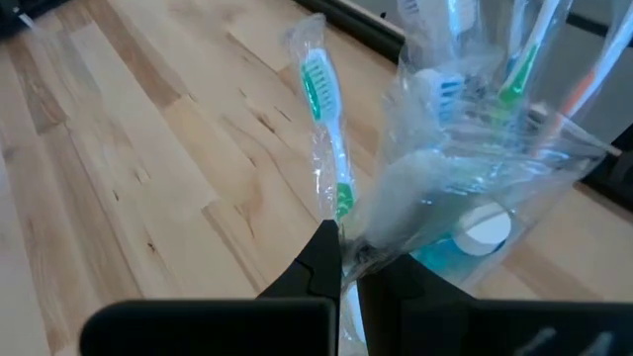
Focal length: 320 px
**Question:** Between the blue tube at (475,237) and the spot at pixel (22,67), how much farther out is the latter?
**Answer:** 31.3 cm.

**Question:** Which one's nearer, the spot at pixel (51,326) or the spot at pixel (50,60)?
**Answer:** The spot at pixel (51,326).

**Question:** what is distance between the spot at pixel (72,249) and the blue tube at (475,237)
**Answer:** 33.8 cm.

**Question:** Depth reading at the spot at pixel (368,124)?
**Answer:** 31.0 cm.

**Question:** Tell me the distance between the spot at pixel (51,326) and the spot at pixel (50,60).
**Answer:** 38.8 cm.

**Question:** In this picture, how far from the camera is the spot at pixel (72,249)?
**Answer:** 29.6 cm.

